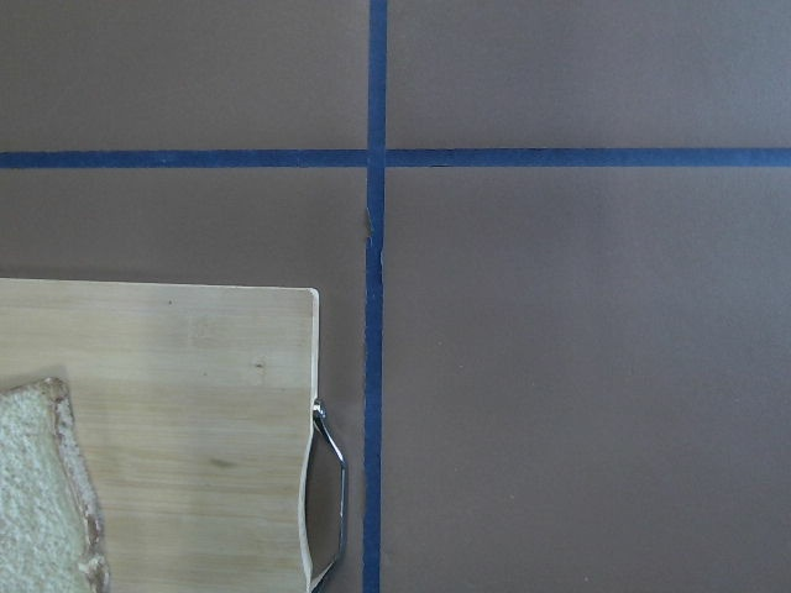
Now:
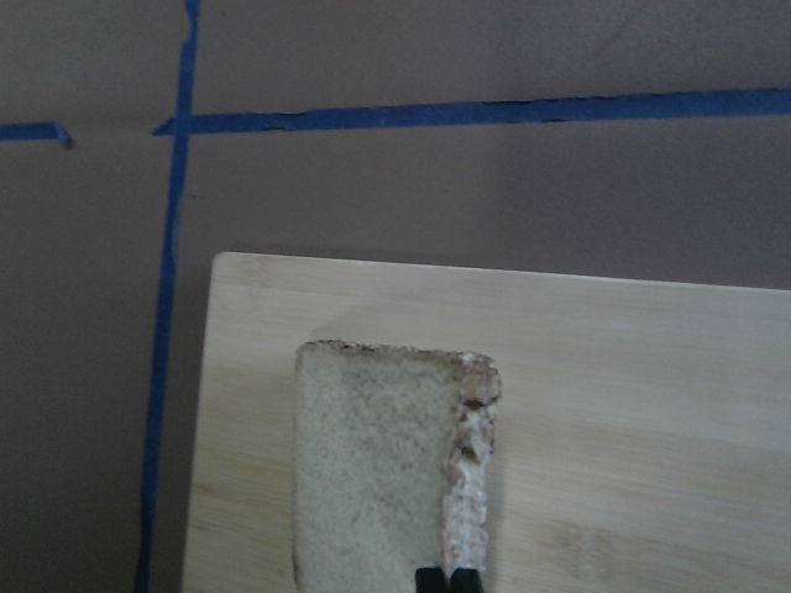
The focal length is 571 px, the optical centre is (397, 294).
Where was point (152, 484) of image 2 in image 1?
out of view
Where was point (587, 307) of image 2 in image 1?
[29, 299]
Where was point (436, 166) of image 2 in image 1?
out of view
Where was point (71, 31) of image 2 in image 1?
out of view
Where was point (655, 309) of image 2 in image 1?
[69, 299]
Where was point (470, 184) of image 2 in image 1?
out of view
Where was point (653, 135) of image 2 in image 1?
[79, 178]
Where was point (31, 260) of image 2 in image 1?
out of view
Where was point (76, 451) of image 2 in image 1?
out of view
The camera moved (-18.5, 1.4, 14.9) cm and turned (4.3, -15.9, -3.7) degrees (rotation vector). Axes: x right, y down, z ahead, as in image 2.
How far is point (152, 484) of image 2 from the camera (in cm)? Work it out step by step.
Same point in image 1: out of view, so can't triangulate
Depth ≈ 29.6 cm
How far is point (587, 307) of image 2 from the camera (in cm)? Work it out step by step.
Same point in image 1: (29, 299)
Lens distortion: small
Corrected for the turn = (29, 299) rotated by (-4.3, 15.9, 3.7) degrees = (222, 323)
Shift in x = 222 - 587 = -365 px
Pixels from centre = 222 - 397 = -175 px
Depth = (focal length × move right - pixels from centre × move ahead) / shift = (571 × (-18.5) - (-175) × 14.9) / (-365) = (-10563.5 - (-2607.5)) / (-365) = -7956 / (-365) = 21.8 cm
